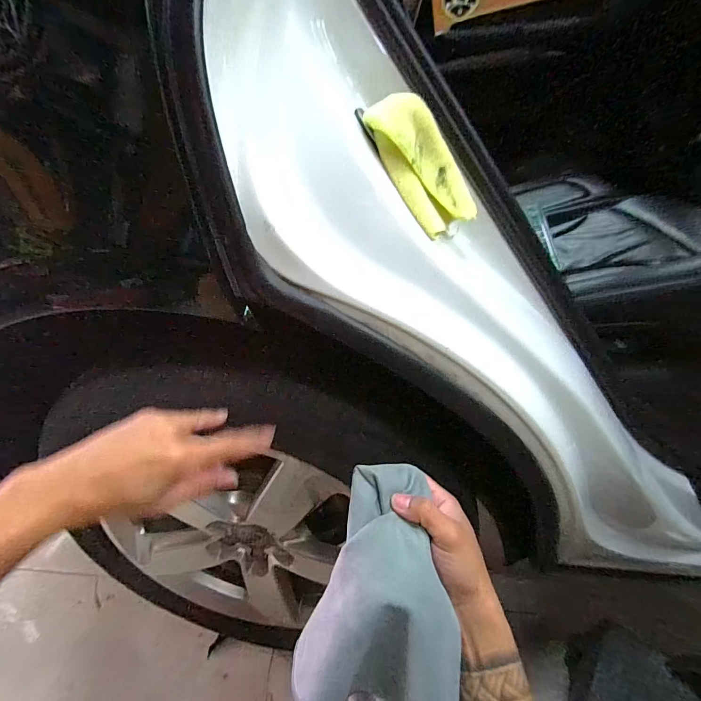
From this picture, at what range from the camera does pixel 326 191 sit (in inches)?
12.86

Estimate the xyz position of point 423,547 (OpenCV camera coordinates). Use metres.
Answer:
(0.059, 0.159, 0.302)

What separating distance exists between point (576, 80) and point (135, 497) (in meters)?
1.837

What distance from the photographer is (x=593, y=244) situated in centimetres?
76.1

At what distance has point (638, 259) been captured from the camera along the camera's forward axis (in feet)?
2.174

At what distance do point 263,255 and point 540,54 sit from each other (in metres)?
1.705

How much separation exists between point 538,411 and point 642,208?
76.0 cm

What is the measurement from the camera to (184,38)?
0.837ft

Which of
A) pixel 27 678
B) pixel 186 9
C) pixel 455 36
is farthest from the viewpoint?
pixel 455 36

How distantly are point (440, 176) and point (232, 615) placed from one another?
840 millimetres

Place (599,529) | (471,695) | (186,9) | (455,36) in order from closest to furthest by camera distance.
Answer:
(186,9) → (471,695) → (599,529) → (455,36)

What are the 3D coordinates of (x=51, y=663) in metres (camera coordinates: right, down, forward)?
(-0.656, 0.685, 0.818)

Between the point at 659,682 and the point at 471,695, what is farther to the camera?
the point at 659,682

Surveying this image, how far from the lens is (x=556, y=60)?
138.3 centimetres

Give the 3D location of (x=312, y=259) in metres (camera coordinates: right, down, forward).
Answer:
(-0.033, -0.078, 0.321)

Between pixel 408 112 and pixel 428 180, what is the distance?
5.9 cm

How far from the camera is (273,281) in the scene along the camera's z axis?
1.030 ft

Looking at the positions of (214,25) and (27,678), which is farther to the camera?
(27,678)

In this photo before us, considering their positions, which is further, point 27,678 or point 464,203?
point 27,678

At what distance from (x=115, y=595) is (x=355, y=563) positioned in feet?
3.138

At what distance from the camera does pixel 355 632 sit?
285mm

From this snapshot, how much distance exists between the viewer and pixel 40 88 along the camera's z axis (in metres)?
0.302

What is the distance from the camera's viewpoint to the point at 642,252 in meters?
0.682
